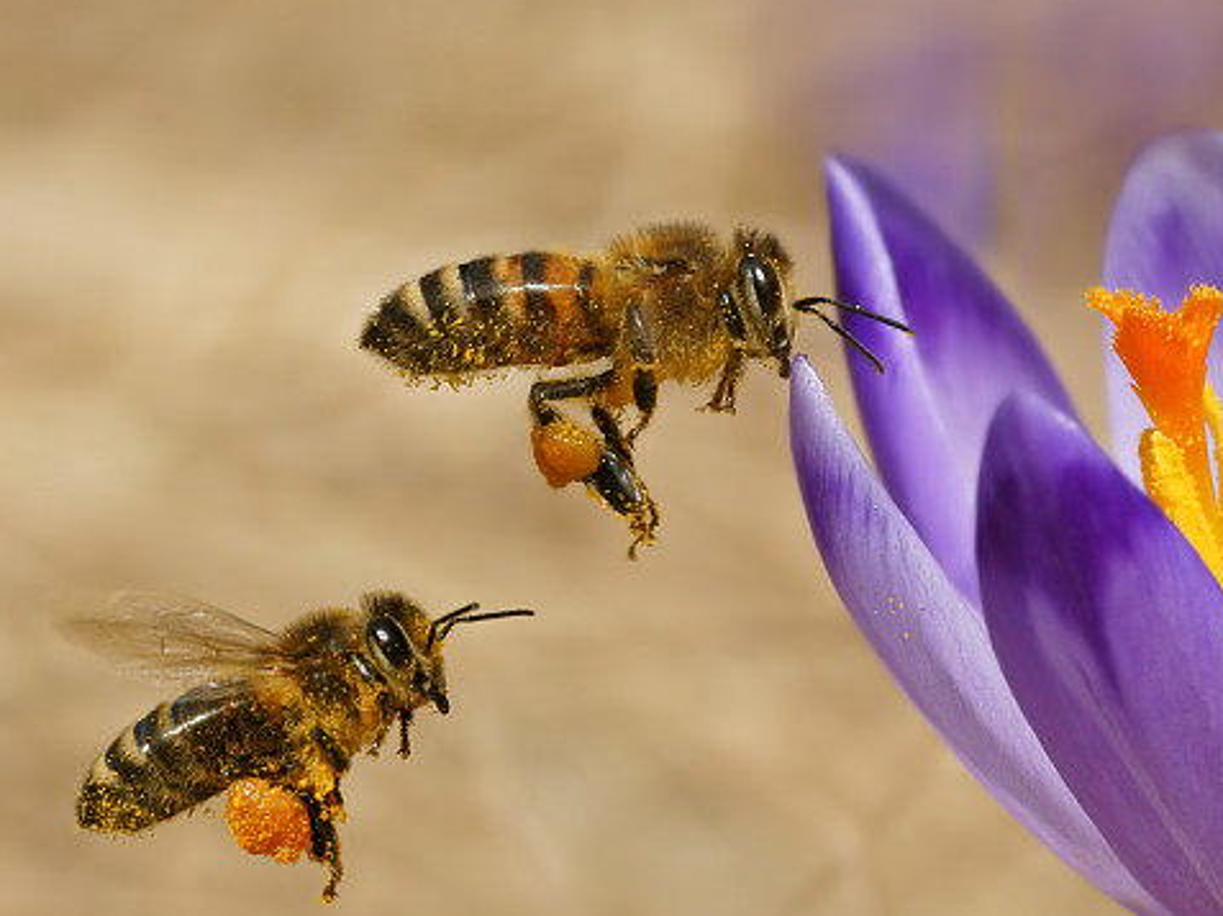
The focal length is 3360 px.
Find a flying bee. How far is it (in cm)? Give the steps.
Position in the image: (608, 337)
Endpoints: (367, 347), (896, 322)
Size in pixels = sqrt((896 - 367)^2 + (347 - 322)^2) = 530 px
Physical size: about 1.8 cm
Depth = focal length * physical size / size in pixels = 3360 * 1.8 / 530 = 11.4 cm
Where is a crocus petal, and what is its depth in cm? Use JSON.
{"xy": [1162, 722], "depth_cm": 9.8}
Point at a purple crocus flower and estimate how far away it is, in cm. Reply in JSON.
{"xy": [1149, 609], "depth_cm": 9.7}
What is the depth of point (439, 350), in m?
0.115
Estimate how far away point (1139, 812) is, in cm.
10.1
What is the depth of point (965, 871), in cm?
16.9
